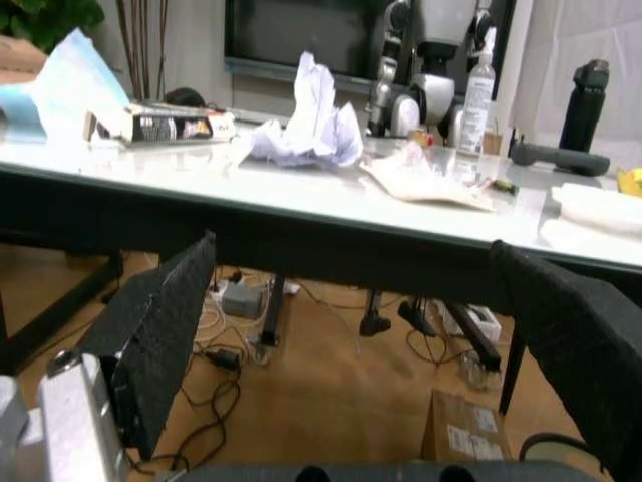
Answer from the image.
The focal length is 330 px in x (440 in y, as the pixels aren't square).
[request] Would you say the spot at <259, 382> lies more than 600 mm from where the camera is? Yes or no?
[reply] Yes.
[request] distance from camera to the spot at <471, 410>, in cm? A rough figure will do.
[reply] Roughly 102 cm.
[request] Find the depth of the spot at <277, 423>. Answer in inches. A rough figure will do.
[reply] 46 in, roughly.
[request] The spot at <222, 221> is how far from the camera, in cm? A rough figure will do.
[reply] Roughly 25 cm from the viewpoint.
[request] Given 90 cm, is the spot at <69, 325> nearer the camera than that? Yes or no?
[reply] No.
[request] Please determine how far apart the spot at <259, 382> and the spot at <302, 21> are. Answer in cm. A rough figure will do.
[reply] roughly 190 cm
